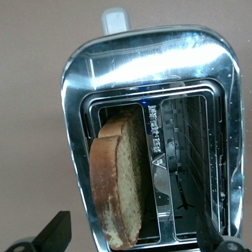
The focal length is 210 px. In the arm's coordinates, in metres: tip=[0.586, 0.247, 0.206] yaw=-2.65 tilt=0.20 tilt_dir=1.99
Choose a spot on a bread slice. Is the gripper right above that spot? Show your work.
Bread slice: pixel (121, 176)
Going straight down, the gripper lands at: (136, 193)
Offset right in the picture ~ -0.009 m
Offset up in the picture ~ 0.032 m
Picture right, in the arm's axes = (cos(yaw), sin(yaw)) = (cos(-2.65), sin(-2.65)) = (-0.882, -0.472)
Picture up, in the arm's axes = (-sin(yaw), cos(yaw)) = (0.472, -0.882)
Move = offset right * picture right + offset up * picture up = -0.009 * (-0.882, -0.472) + 0.032 * (0.472, -0.882) = (0.023, -0.024) m
Target = tip + move = (0.586, 0.247) + (0.023, -0.024) = (0.609, 0.223) m
Distance to move = sqrt(0.023**2 + (-0.024)**2) = 0.033 m
Lined up (within 0.02 m)? 0.033 >= 0.02, so no
